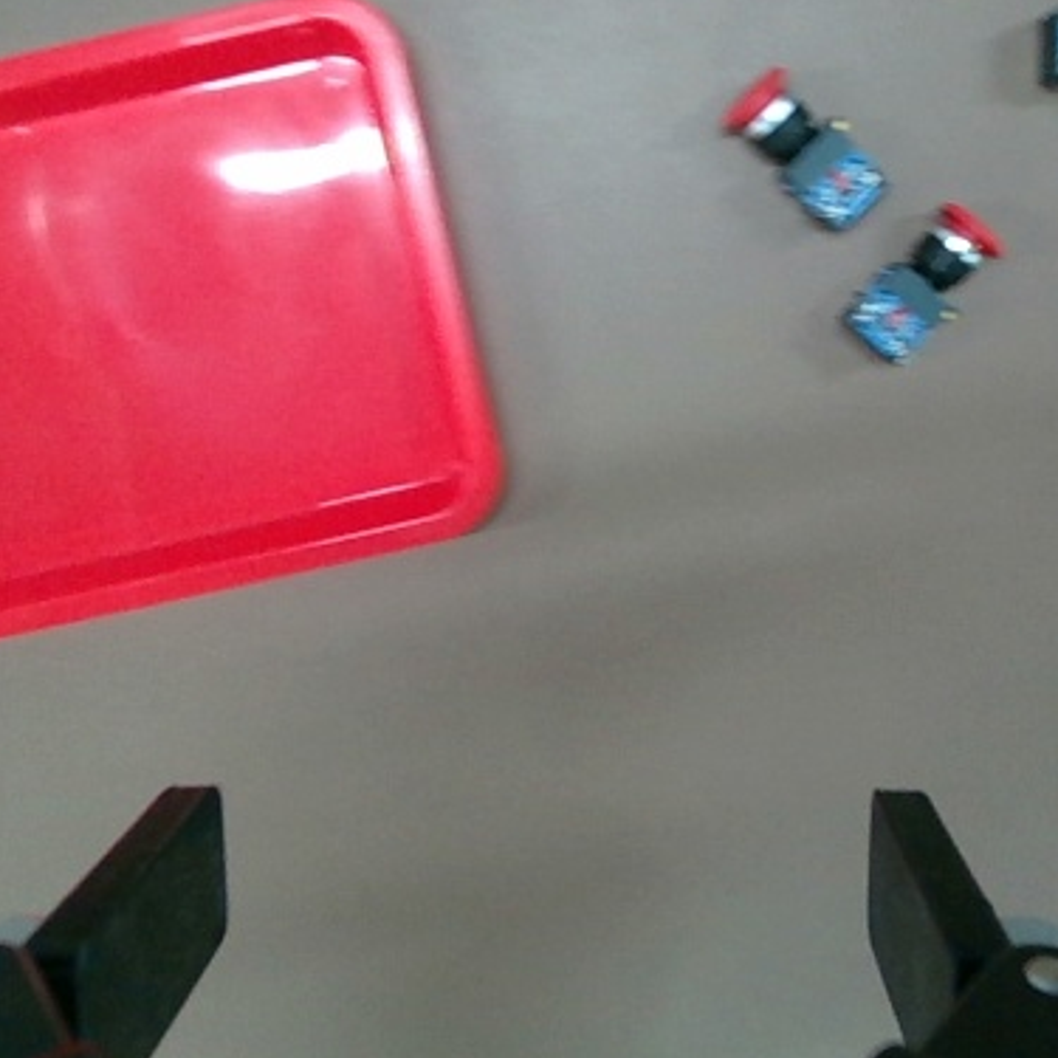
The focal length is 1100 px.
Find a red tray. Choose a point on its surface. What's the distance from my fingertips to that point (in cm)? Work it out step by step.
Where the fingertips would meet: at (549, 812), depth ~ 16.4 cm
Red tray: at (97, 317), depth ~ 54.0 cm
Ahead = object depth - fingertip depth = 54.0 - 16.4 = 37.6 cm
Right of the fingertips ~ -24.8 cm
Down from the fingertips ~ -10.3 cm
Distance = sqrt(ahead**2 + right**2 + down**2) = sqrt(37.6**2 + (-24.8)**2 + (-10.3)**2) = 46.2 cm
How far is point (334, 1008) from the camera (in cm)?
59.6
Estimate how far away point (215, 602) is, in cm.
56.3
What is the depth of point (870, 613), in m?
0.575
